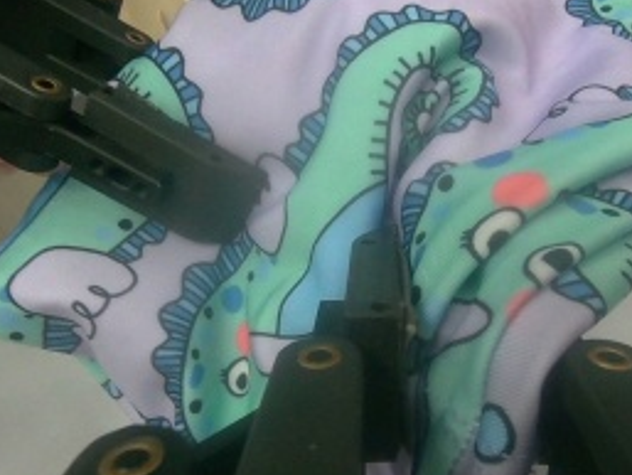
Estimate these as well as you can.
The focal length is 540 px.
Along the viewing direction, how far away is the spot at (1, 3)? That's 5.5 in.
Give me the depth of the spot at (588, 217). The depth is 3.0 in.
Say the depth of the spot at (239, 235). Maybe 4.3 in.
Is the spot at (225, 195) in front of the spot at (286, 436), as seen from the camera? no
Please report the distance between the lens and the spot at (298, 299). Its depth is about 3.8 in.
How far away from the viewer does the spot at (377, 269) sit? Around 3.3 in.
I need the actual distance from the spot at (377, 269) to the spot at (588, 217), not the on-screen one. Looks like 1.3 in.
